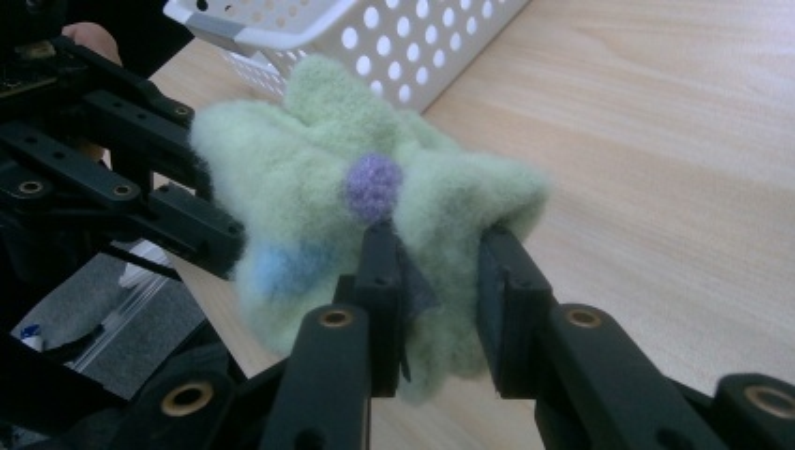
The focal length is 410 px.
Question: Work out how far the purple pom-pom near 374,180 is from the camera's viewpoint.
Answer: 9 centimeters.

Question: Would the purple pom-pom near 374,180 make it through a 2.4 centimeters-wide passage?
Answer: Yes.

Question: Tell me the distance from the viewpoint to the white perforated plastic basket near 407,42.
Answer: 21 centimeters.

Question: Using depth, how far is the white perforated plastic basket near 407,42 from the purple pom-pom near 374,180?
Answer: 15 centimeters.

